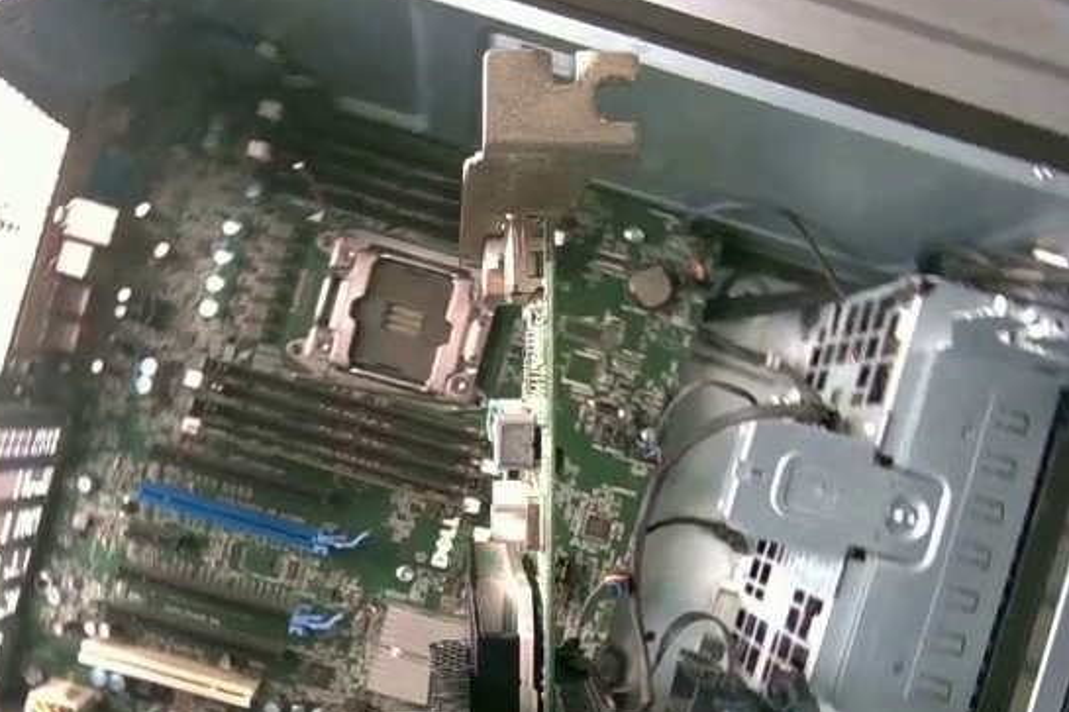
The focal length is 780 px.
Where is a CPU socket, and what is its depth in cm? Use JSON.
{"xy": [403, 322], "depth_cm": 38.2}
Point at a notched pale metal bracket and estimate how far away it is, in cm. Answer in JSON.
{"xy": [546, 136], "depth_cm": 11.2}
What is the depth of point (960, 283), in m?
0.322
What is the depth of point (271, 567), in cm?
38.3
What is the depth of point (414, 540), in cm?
38.6
